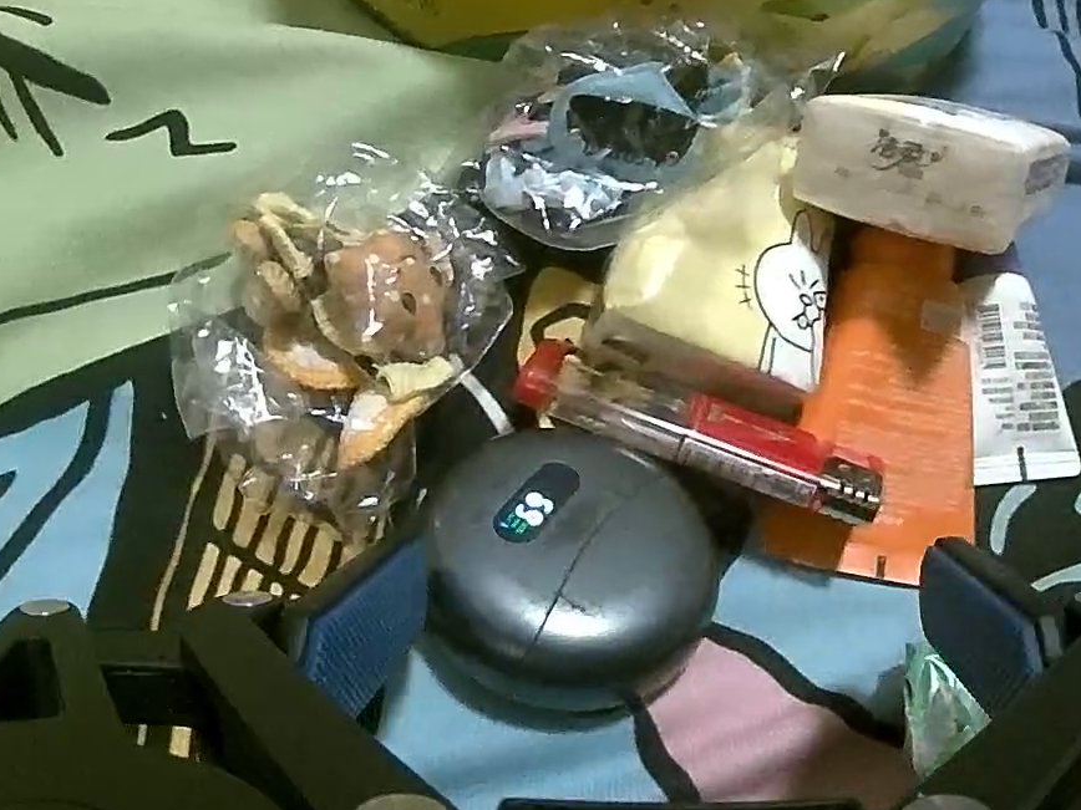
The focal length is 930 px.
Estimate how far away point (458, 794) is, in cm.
15.7
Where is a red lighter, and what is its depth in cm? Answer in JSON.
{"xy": [705, 438], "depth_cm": 19.6}
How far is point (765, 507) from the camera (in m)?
0.21
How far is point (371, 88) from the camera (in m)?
0.22
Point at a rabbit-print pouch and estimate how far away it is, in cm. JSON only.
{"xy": [736, 289], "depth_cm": 21.2}
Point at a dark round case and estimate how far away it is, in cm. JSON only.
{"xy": [568, 587], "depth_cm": 16.5}
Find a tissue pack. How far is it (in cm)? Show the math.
Position in the image: (929, 171)
Opposite edges: (909, 237), (943, 101)
Span in the image = √((943 - 909)² + (237 - 101)²) = 140 px
Actual span ≈ 3.3 cm
Distance from the camera = focal length · actual span / span in the image = 930 · 3.3 / 140 = 21.9 cm
